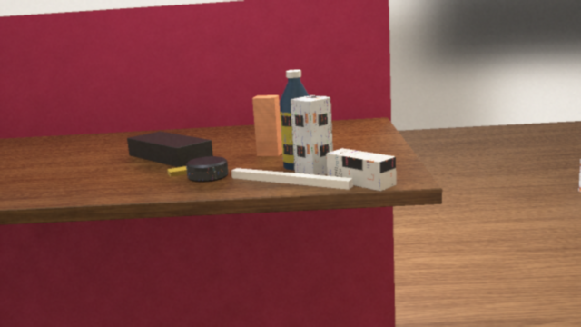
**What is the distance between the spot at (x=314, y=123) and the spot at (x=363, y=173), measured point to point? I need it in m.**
0.15m.

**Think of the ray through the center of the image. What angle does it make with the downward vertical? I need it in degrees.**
76°.

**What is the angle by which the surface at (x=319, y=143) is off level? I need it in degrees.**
90°.

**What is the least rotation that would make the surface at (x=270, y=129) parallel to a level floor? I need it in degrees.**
90°.

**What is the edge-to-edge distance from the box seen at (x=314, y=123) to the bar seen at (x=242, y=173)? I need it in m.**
0.03m.

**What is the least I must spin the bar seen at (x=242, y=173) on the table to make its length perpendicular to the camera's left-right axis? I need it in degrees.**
60°.

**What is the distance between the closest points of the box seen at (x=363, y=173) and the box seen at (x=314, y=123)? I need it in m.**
0.03m.

